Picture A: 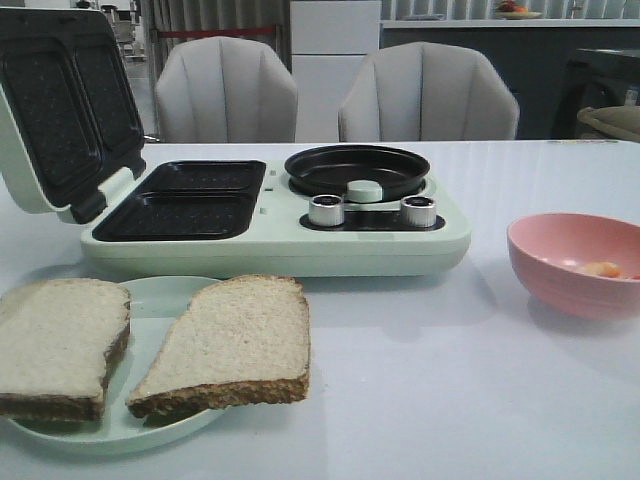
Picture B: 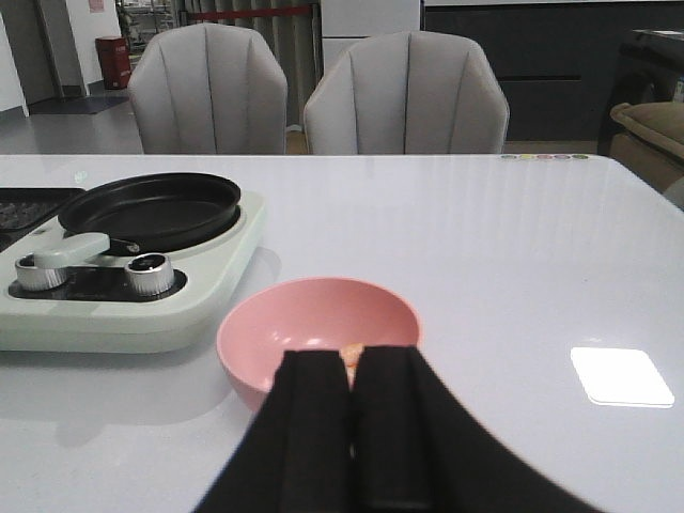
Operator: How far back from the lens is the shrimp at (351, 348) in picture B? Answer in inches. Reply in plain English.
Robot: I'd say 15.0 inches.
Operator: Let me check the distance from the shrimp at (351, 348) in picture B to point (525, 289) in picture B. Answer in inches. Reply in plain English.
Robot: approx 8.0 inches
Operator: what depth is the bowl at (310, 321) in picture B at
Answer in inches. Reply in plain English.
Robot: The camera is 15.4 inches from the bowl at (310, 321) in picture B.
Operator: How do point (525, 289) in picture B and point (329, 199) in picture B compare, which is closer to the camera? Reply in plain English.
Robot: Point (525, 289) in picture B, it seems.
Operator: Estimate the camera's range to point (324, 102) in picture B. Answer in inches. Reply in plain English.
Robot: It's roughly 49.7 inches from the lens.
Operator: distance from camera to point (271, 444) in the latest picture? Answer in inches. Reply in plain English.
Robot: It's about 3.1 inches away.
